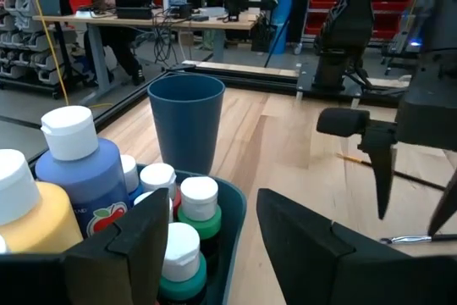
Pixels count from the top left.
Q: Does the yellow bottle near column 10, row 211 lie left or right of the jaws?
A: left
